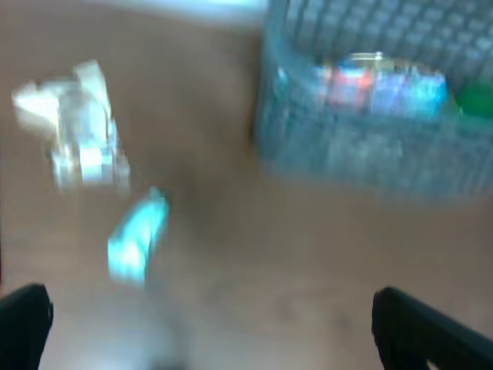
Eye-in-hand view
**what sideways move puts the gripper in line with the small teal packet at pixel (134, 239)? A rough figure will do. Reply in plain English.**
For the small teal packet at pixel (134, 239): 4 inches left.

**At what distance from the camera does the small teal packet at pixel (134, 239) appear? A rough figure will do. Reply in plain English.**
That's 19 inches.

